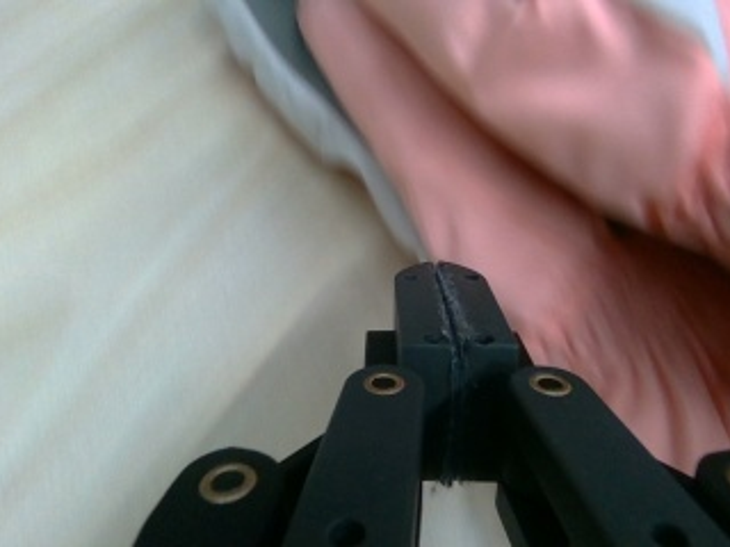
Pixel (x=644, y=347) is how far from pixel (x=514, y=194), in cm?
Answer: About 5.3 cm.
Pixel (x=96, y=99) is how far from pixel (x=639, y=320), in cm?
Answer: About 17.0 cm.
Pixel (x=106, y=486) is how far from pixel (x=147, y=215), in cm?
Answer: About 6.9 cm.
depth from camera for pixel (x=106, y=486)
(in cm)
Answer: About 11.4 cm.
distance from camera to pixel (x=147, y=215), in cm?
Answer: About 14.0 cm.
